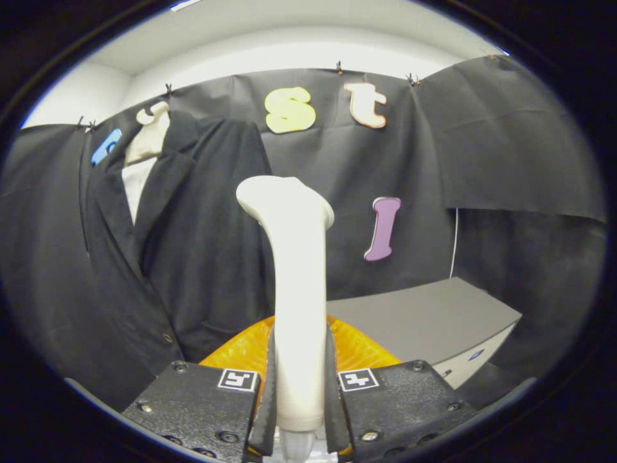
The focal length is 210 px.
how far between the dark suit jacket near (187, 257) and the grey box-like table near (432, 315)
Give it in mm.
530 mm
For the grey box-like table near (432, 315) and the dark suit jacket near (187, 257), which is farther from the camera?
the grey box-like table
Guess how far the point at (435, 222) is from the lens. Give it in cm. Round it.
82 cm
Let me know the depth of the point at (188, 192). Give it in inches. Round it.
11 in
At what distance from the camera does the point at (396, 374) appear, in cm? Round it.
6 cm
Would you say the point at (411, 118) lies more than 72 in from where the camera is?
no
